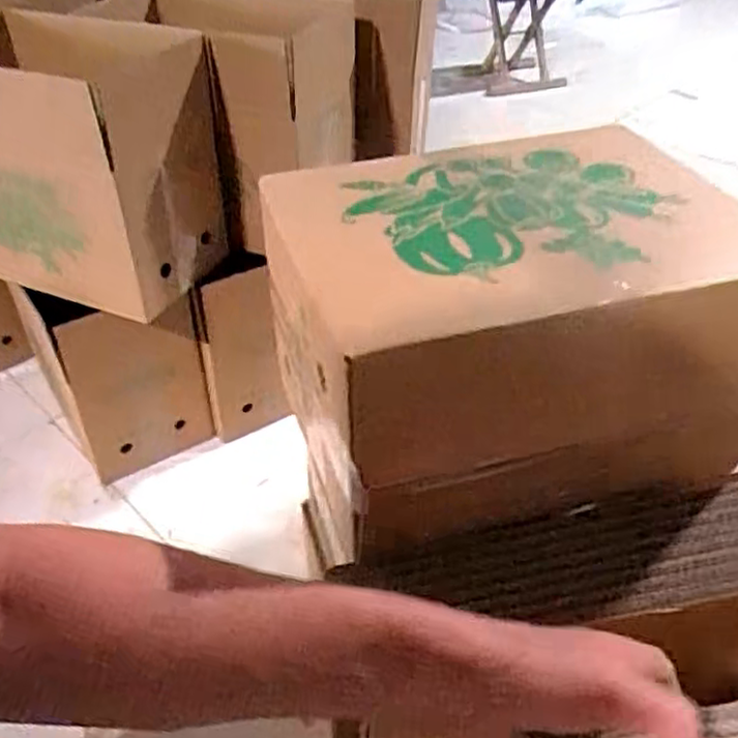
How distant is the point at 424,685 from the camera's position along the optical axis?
354 mm

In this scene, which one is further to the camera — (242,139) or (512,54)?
(512,54)

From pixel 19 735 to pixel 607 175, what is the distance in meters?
0.754

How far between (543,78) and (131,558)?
2117 mm

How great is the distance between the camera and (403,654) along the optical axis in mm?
352

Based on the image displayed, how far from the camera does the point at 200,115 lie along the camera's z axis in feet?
2.495

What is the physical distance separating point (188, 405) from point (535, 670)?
0.721 meters

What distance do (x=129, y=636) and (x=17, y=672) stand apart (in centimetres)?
5.1

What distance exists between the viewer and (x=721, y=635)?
1.502 ft

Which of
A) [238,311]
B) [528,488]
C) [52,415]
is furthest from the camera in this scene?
[52,415]

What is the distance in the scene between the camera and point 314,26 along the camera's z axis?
83.7 cm

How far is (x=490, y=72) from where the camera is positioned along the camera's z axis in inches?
80.87

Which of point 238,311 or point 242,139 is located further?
point 238,311

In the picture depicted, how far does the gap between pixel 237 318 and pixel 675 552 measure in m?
0.615

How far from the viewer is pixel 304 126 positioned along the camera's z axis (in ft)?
3.111

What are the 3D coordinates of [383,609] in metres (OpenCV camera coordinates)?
(0.007, 0.117, 0.361)

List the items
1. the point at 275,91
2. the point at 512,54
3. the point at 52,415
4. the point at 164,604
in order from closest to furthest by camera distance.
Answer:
the point at 164,604 < the point at 275,91 < the point at 52,415 < the point at 512,54

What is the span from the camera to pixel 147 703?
34.2cm

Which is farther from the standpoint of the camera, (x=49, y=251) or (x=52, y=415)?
(x=52, y=415)

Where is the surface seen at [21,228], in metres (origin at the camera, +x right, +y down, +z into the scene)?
(-0.385, -0.156, 0.784)

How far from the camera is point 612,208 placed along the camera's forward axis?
1.480 ft

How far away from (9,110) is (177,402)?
0.418 m

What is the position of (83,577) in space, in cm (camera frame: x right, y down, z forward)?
(-13.7, 9.9, 34.6)
